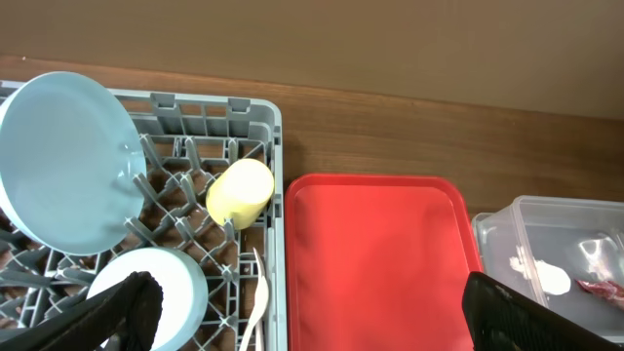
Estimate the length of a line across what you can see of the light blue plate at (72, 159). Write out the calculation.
Actual span ≈ 18.2 cm
Opposite edges: (73, 73), (73, 253)
Span in pixels = 253 - 73 = 180 px
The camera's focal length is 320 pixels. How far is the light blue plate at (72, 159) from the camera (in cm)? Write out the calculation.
Depth = focal length · actual span / span in pixels = 320 · 18.2 / 180 = 32.4 cm
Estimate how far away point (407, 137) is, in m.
0.576
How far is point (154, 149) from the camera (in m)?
0.428
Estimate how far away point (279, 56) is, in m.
0.514
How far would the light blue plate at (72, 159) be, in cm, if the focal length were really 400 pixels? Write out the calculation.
Depth = focal length · actual span / span in pixels = 400 · 18.2 / 180 = 40.4 cm
